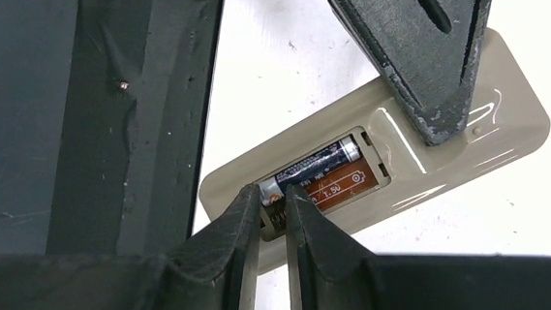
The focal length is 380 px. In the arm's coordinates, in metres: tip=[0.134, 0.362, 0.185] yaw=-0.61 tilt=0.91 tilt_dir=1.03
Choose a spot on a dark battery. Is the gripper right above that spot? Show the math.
Dark battery: at (316, 174)
Spot straight below the gripper: (272, 194)
Error right in the picture ≈ 0.016 m
Error up in the picture ≈ 0.008 m
Picture right, in the arm's axes = (cos(yaw), sin(yaw)) = (cos(-0.61), sin(-0.61)) = (0.820, -0.573)
Picture up, in the arm's axes = (-sin(yaw), cos(yaw)) = (0.573, 0.820)
Move = error right × picture right + error up × picture up = 0.016 × (0.820, -0.573) + 0.008 × (0.573, 0.820) = (0.018, -0.003) m
New position = tip + move = (0.134, 0.362) + (0.018, -0.003) = (0.152, 0.359) m
Length of the move = √(0.018² + (-0.003)²) = 0.018 m
Lined up (within 0.02 m)? 0.018 < 0.02, so yes
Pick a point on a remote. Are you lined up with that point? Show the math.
Remote: at (500, 113)
Spot straight below the gripper: (272, 194)
Error right in the picture ≈ 0.076 m
Error up in the picture ≈ 0.029 m
Picture right, in the arm's axes = (cos(yaw), sin(yaw)) = (cos(-0.61), sin(-0.61)) = (0.820, -0.573)
Picture up, in the arm's axes = (-sin(yaw), cos(yaw)) = (0.573, 0.820)
Move = error right × picture right + error up × picture up = 0.076 × (0.820, -0.573) + 0.029 × (0.573, 0.820) = (0.079, -0.020) m
New position = tip + move = (0.134, 0.362) + (0.079, -0.020) = (0.213, 0.342) m
Length of the move = √(0.079² + (-0.020)²) = 0.081 m
Lined up (within 0.02 m)? 0.081 ≥ 0.02, so no
